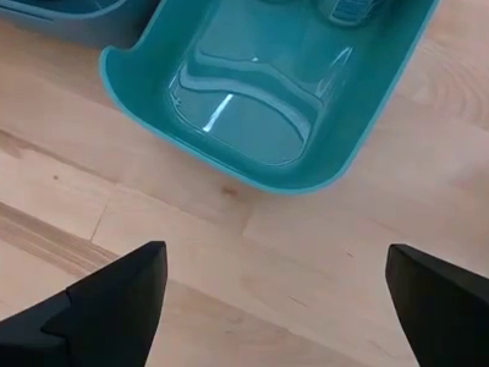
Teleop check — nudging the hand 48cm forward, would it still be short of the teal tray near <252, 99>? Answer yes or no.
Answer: no
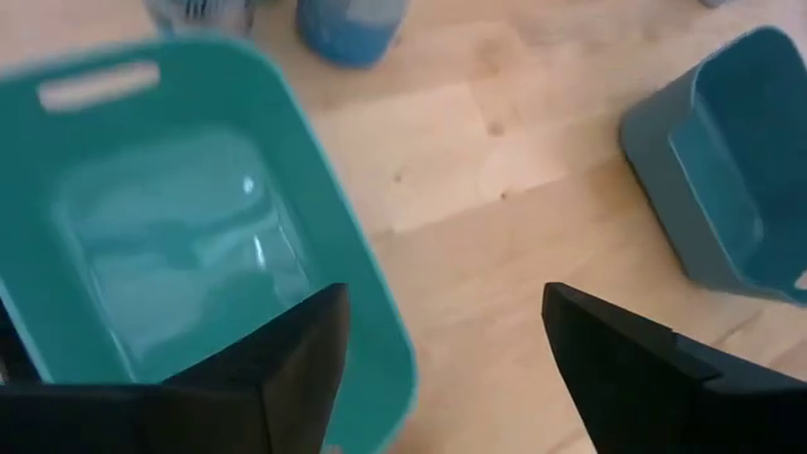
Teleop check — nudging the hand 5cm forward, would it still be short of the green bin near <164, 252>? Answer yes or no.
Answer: yes
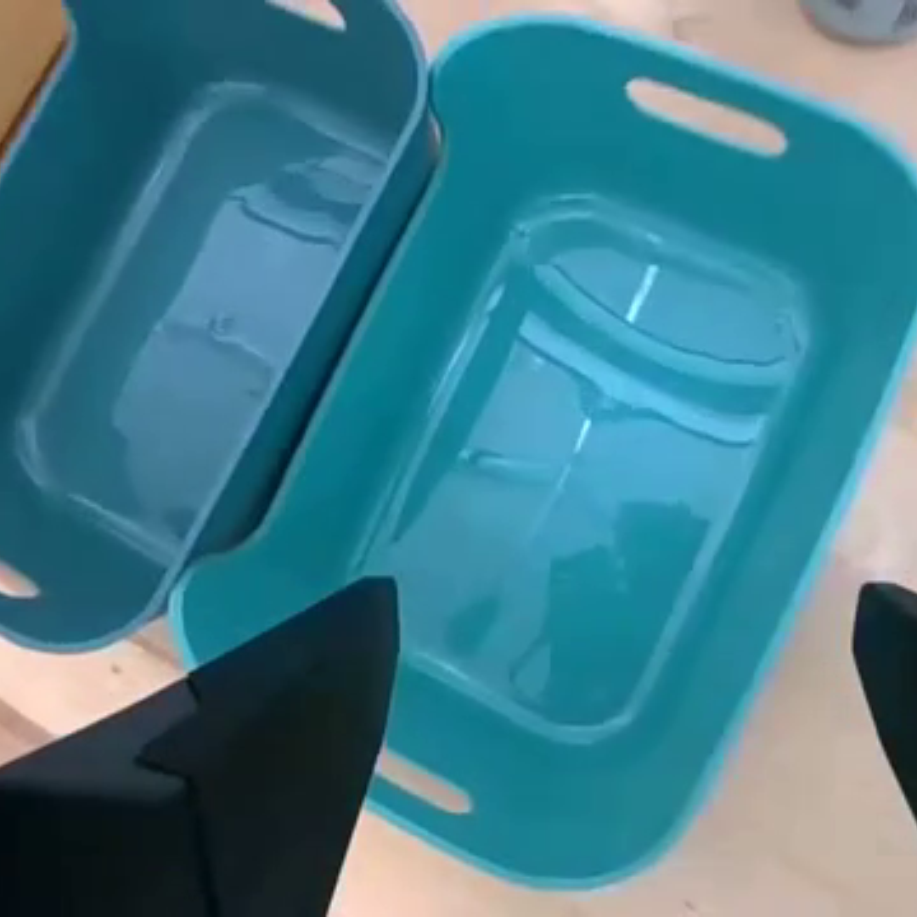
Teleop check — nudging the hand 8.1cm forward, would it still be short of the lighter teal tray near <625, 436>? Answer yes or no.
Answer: yes
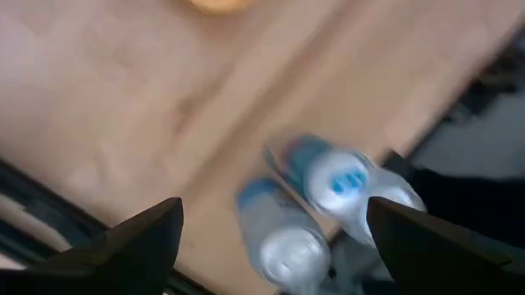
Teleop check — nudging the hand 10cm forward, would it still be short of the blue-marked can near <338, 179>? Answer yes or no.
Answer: no
